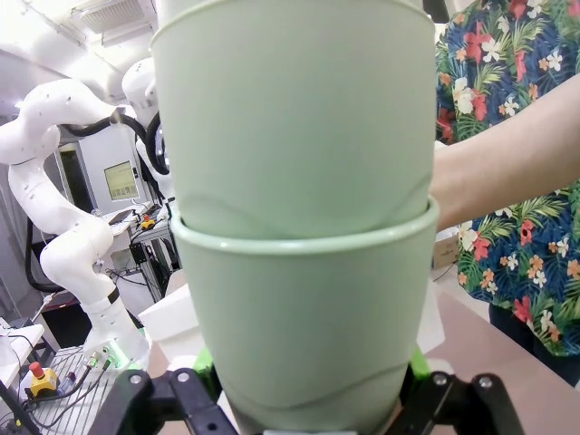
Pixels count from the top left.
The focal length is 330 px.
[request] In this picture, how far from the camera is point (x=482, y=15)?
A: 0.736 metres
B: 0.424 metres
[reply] B
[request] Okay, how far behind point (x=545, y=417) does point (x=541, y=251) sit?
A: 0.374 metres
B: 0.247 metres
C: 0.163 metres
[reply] C
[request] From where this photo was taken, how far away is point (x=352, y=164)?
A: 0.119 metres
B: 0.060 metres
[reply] B
